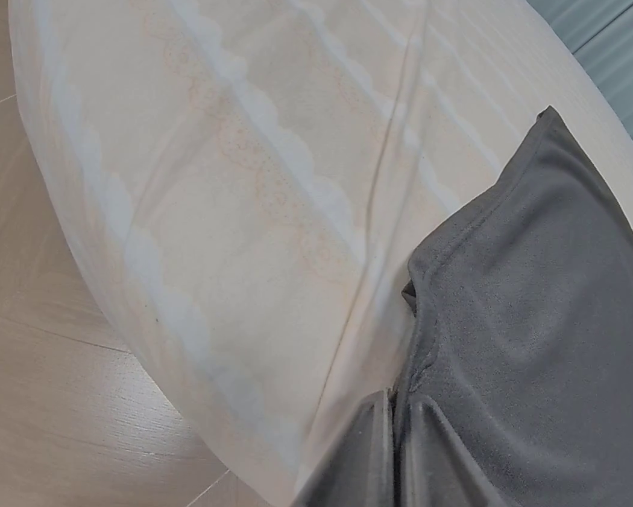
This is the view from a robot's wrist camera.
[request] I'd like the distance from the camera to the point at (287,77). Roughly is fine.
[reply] Estimated at 16 cm.
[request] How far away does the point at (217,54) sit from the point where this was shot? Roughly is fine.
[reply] About 14 cm.
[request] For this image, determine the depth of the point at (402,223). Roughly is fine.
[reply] About 15 cm from the camera.
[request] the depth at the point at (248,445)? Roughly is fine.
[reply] Maybe 11 cm.
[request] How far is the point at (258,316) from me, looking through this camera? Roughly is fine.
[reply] 12 cm or so.
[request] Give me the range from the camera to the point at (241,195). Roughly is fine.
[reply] I'd estimate 13 cm.
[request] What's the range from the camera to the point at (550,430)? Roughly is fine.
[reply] The depth is 12 cm.
